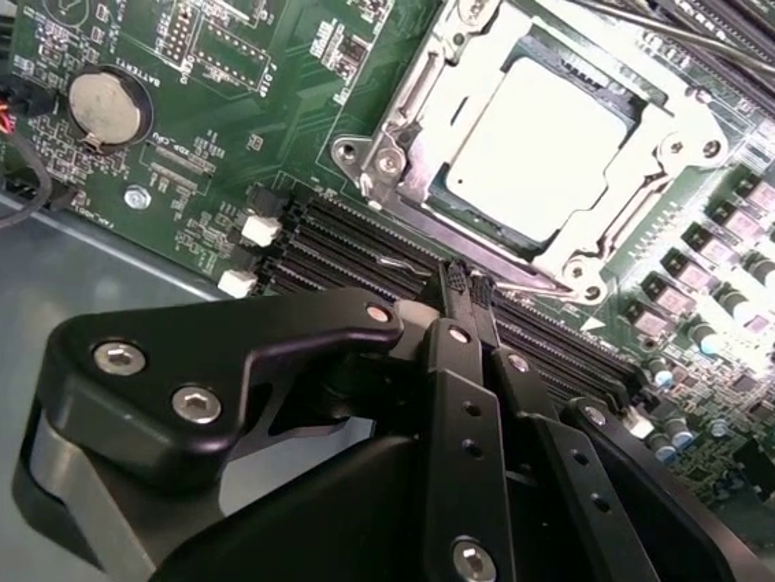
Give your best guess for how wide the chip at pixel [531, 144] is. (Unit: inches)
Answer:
1.7
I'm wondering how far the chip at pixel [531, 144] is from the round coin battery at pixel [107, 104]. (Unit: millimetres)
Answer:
122
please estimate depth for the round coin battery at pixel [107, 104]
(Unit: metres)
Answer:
0.153
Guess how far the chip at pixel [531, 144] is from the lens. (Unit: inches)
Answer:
6.1
